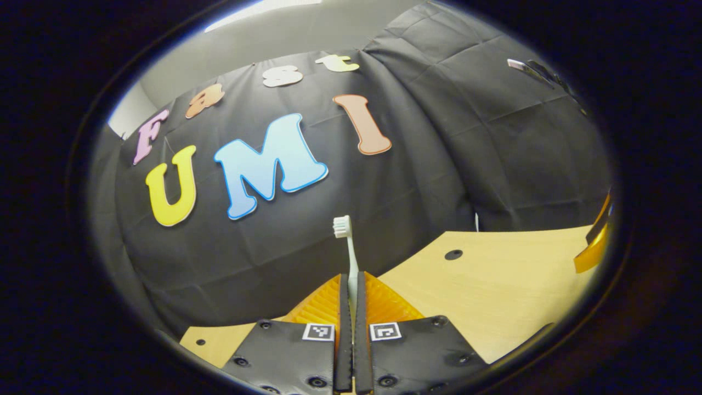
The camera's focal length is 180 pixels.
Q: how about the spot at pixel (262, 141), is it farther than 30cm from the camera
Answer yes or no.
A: Yes.
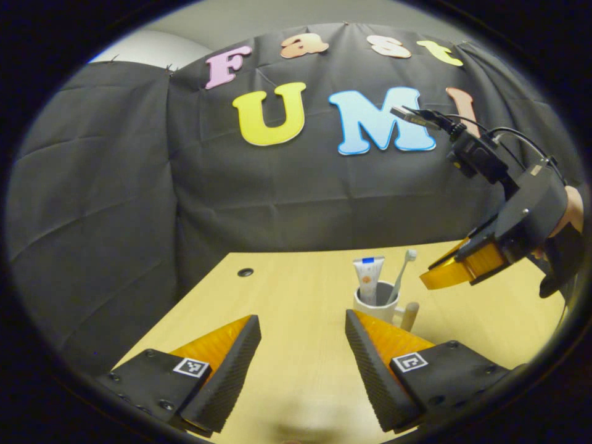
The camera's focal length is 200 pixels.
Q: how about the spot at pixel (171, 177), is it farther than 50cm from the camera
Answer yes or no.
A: Yes.
